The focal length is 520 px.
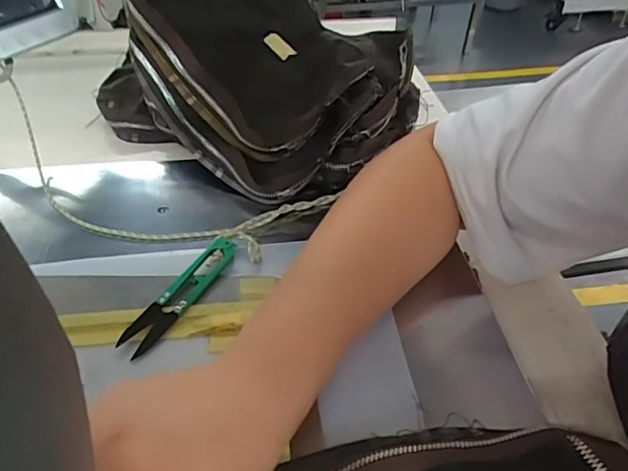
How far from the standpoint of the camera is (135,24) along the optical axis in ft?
1.496

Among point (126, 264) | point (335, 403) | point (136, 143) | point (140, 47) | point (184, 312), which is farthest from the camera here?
point (136, 143)

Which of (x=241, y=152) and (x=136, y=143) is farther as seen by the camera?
(x=136, y=143)

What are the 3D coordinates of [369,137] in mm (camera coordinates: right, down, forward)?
(44, -78, 416)

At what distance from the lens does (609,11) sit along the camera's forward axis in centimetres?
239.5

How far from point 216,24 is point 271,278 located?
0.916 feet

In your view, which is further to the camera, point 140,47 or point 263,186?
point 140,47

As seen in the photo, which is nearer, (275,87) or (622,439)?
(622,439)

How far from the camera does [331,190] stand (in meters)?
0.439

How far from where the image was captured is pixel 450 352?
40.4cm

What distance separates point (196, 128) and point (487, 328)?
0.296 meters

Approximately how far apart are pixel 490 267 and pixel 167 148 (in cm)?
31.6

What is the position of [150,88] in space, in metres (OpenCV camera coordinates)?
(-0.147, -0.132, 0.456)

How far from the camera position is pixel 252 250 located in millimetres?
374

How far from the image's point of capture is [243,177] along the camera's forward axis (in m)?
0.419

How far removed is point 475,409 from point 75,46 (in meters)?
0.671

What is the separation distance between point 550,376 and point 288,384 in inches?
6.90

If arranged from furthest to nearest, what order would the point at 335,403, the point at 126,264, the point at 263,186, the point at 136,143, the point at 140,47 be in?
the point at 136,143
the point at 140,47
the point at 263,186
the point at 126,264
the point at 335,403

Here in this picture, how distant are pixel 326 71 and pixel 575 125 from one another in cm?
22.4

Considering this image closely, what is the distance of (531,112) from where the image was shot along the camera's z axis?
302 millimetres

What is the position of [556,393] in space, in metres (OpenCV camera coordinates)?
(0.146, 0.096, 0.322)

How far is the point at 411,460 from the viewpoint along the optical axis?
0.826 ft

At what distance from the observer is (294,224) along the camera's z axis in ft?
1.400
